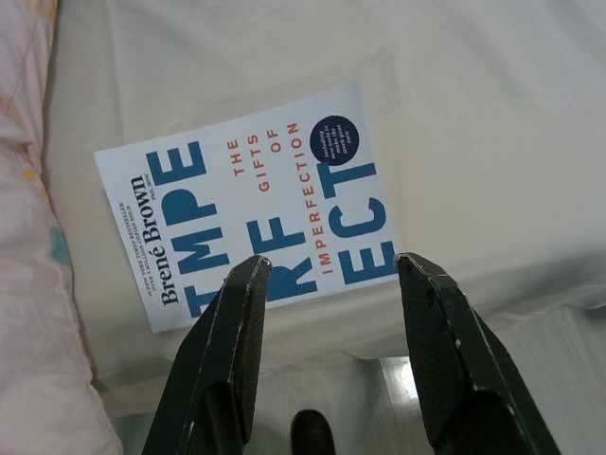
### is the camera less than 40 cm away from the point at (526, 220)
yep

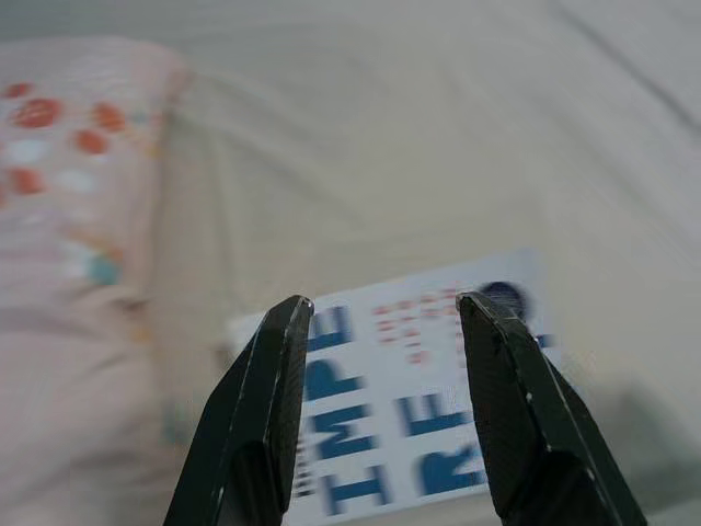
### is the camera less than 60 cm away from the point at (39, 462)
yep

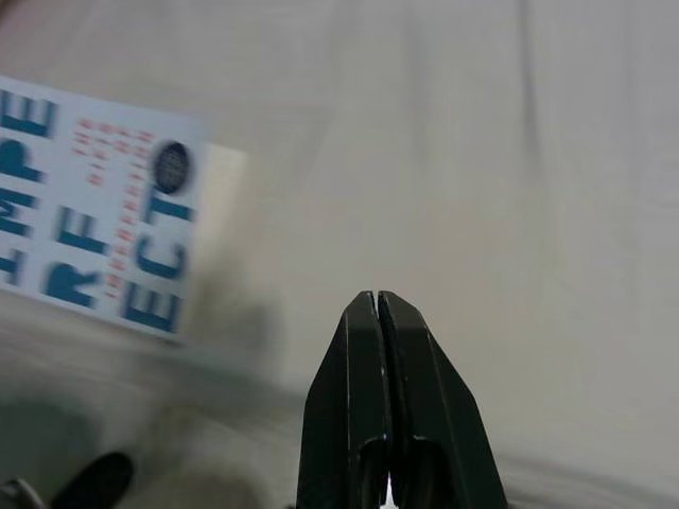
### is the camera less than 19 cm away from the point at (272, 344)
nope

